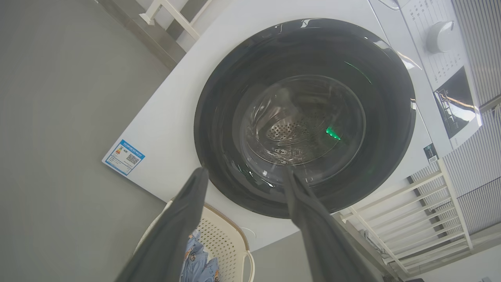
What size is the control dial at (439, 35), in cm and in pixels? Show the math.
Actual size ≈ 5.5 cm
Edges: (439, 21), (440, 52)
Size in the image = √((440 - 439)² + (52 - 21)²) = 31 px
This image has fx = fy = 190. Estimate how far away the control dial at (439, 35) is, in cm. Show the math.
Depth = focal length × actual size / size in the image = 190 × 5.5 / 31 = 33.7 cm
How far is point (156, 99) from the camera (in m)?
0.416
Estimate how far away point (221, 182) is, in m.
0.501
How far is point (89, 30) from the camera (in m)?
0.804
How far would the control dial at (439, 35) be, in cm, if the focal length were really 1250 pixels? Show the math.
Depth = focal length × actual size / size in the image = 1250 × 5.5 / 31 = 221.8 cm
